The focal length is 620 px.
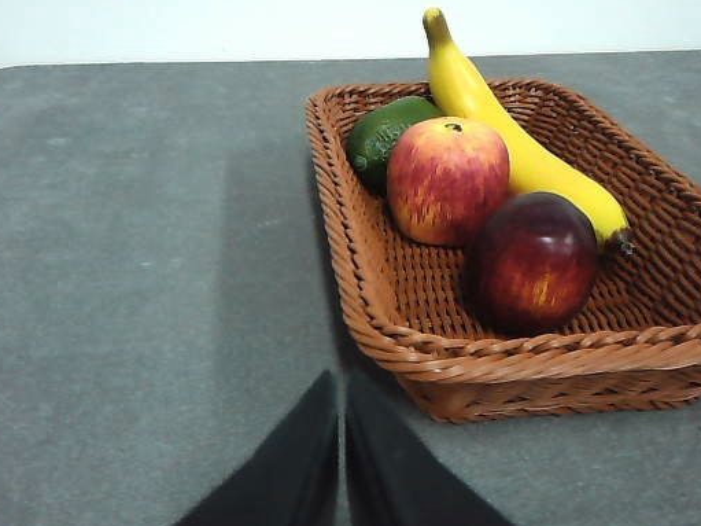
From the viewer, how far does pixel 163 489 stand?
0.797 ft

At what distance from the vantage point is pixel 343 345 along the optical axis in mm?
312

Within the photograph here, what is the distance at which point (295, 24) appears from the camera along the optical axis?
27.19 inches

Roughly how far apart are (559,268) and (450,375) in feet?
0.284

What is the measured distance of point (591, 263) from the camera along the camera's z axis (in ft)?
0.924

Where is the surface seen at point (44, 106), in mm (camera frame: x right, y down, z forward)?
(-283, -145, 571)

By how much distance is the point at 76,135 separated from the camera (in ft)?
1.699

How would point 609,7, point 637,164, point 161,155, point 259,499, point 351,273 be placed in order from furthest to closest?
point 609,7
point 161,155
point 637,164
point 351,273
point 259,499

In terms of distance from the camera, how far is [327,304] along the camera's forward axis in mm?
339

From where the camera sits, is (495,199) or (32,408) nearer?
(32,408)

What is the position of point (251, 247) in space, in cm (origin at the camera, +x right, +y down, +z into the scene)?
(-6.1, -0.9, 38.4)

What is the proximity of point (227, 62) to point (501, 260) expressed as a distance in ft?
1.697

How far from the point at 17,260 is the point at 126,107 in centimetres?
25.2

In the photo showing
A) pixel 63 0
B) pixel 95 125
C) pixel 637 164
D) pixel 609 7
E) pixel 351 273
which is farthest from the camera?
pixel 609 7

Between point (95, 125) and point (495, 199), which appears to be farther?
point (95, 125)

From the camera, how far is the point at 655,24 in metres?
0.755

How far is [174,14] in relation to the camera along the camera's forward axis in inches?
26.23

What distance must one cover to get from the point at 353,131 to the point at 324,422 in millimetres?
335

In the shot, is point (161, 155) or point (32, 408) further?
point (161, 155)

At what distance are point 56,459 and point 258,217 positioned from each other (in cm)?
20.3

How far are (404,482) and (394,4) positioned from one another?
2.272 feet

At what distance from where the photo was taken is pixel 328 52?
716 millimetres

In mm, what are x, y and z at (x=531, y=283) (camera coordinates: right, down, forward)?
(80, 9, 276)
